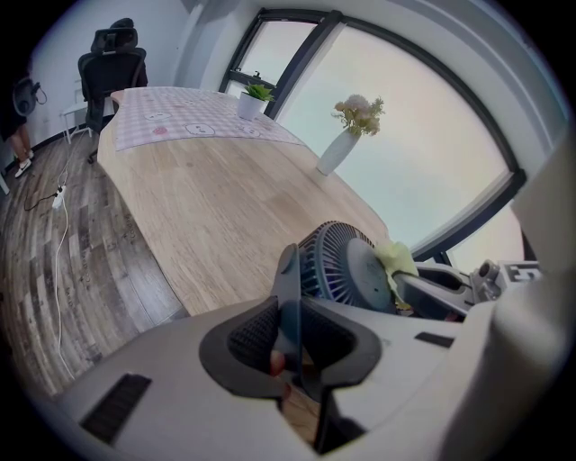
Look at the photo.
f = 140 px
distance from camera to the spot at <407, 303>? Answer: 11.7 cm
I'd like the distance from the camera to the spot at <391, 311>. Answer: 12.6 cm
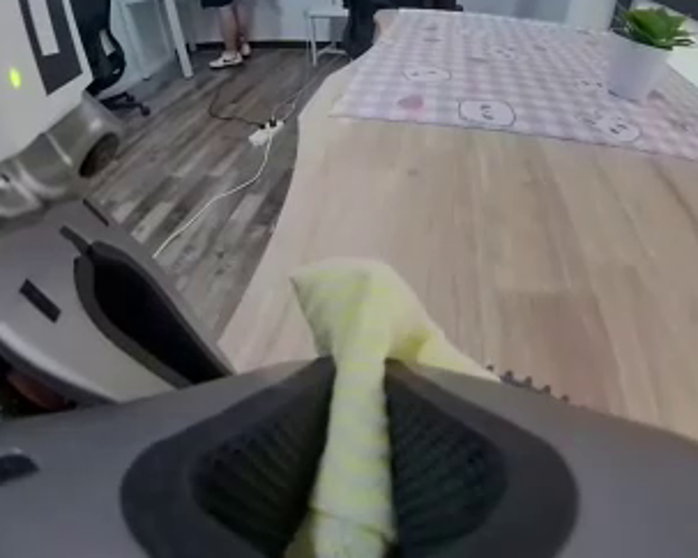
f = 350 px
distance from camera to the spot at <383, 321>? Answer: 11.8 cm
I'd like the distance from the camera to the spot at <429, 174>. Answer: 33.0 cm
